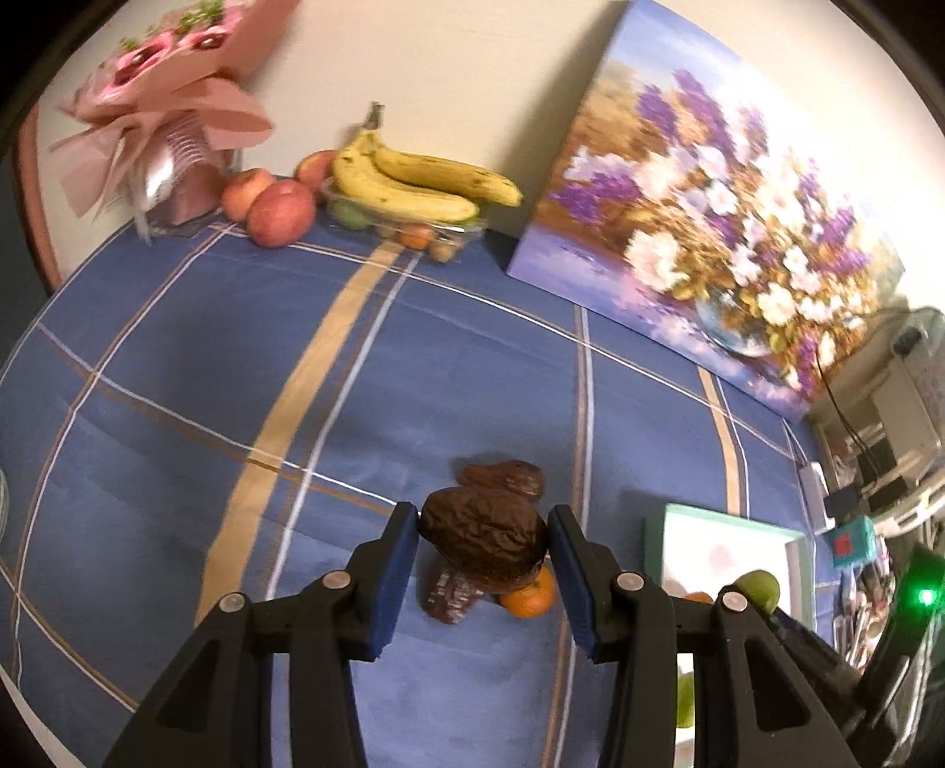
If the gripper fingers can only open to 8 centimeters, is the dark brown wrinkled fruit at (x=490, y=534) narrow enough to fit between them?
yes
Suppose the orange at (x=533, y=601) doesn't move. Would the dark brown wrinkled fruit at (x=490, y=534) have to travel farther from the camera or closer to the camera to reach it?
farther
